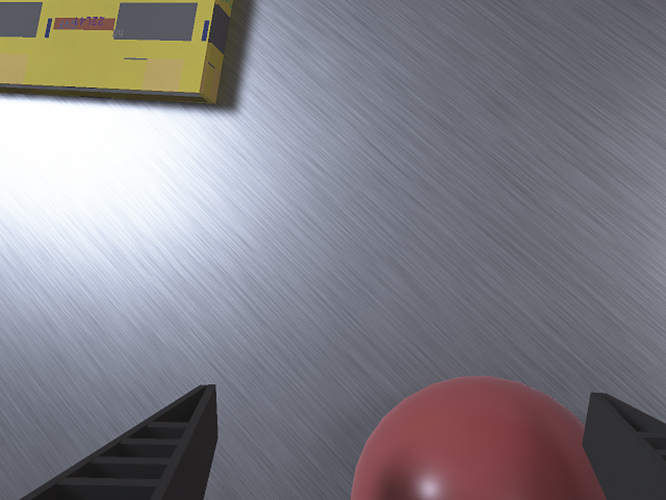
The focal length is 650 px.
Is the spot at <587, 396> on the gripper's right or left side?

The answer is right.

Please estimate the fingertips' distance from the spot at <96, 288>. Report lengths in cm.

It measures 15.1 centimetres.

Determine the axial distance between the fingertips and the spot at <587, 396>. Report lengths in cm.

Still 5.6 centimetres.

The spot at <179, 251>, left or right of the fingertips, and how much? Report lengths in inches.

Should be 2.7 inches to the left.

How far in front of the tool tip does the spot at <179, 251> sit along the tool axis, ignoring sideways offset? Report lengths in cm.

I'd say 10.8 centimetres.

